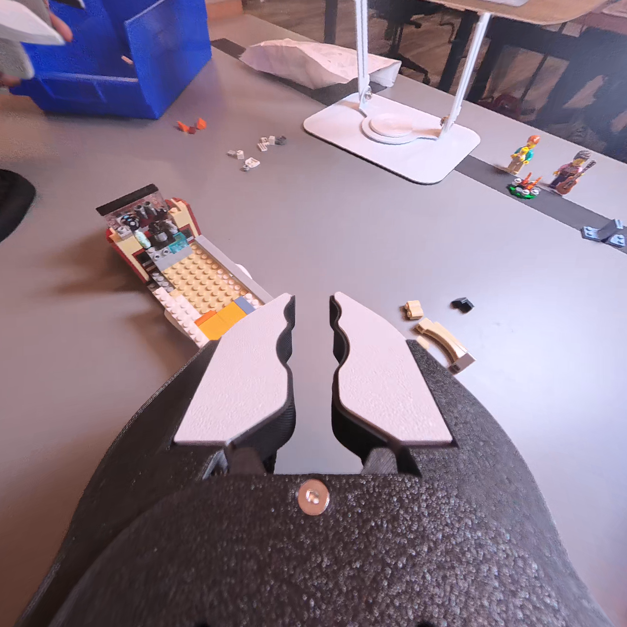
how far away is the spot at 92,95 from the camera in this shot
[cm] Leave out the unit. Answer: 35.9
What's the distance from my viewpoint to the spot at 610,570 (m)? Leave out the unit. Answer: 0.149
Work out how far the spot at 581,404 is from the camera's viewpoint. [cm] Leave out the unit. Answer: 19.6
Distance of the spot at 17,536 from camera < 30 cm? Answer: yes
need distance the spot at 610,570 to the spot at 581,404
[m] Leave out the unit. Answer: 0.096
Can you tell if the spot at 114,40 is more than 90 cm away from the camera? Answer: no
